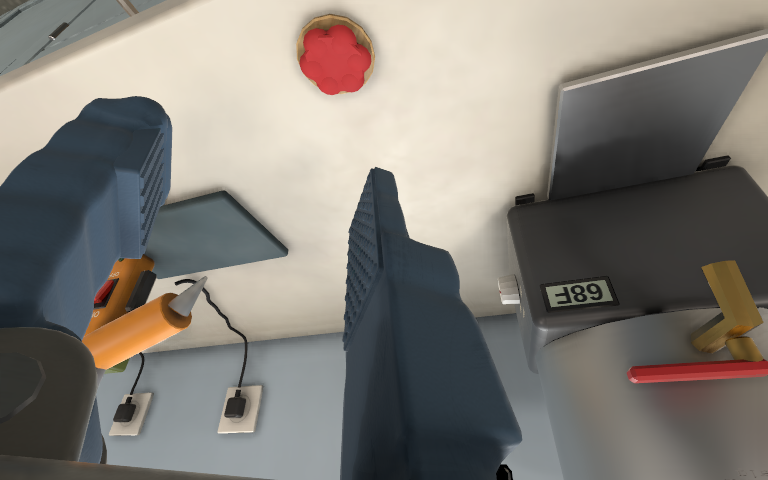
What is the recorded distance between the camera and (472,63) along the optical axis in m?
0.23

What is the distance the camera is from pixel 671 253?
272mm

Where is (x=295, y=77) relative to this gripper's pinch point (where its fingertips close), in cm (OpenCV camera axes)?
(-5.1, -9.7, 9.5)

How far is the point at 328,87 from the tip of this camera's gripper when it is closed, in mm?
126

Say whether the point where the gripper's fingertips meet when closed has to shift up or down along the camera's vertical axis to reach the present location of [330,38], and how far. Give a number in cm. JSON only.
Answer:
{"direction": "up", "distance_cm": 10.5}

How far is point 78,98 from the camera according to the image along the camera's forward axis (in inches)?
9.96

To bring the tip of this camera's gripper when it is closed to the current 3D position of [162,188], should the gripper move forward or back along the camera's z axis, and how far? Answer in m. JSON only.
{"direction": "back", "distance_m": 0.027}

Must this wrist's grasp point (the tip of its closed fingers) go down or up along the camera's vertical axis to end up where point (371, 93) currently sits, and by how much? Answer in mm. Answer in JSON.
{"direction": "up", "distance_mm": 90}

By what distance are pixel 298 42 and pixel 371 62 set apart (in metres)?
0.05

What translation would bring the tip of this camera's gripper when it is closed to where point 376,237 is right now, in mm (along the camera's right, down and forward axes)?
(9, 17, -52)

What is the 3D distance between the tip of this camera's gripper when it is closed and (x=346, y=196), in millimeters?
205

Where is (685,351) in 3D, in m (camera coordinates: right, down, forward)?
(0.202, 0.075, 0.227)

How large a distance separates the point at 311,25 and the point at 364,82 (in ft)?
0.16

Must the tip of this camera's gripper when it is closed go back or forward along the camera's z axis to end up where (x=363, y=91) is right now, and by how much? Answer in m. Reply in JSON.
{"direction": "forward", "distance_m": 0.104}

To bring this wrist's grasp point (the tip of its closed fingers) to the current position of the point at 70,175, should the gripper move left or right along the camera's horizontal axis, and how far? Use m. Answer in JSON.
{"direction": "left", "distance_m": 0.053}

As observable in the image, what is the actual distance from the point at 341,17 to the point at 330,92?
0.05 m

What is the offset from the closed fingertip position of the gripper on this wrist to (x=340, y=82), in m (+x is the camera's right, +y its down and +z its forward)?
(-0.018, -0.089, 0.086)

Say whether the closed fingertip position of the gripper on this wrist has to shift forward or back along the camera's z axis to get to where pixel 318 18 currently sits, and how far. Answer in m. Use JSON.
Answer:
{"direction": "forward", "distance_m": 0.061}

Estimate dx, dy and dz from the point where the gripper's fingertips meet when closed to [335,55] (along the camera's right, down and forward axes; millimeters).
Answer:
(-20, -99, 71)

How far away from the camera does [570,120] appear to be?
9.98 inches
